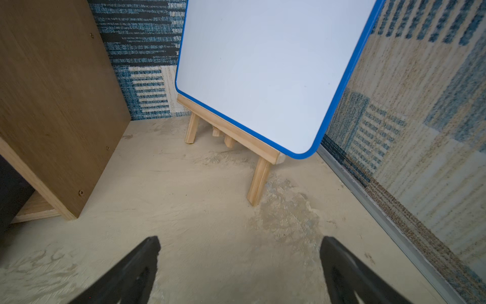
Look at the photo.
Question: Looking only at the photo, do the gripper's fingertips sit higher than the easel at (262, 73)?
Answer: no

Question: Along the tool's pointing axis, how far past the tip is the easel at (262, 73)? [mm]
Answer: 163

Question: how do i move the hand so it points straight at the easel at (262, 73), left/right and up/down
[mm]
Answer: 26 to the right; 74 up

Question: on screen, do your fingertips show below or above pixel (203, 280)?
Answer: above

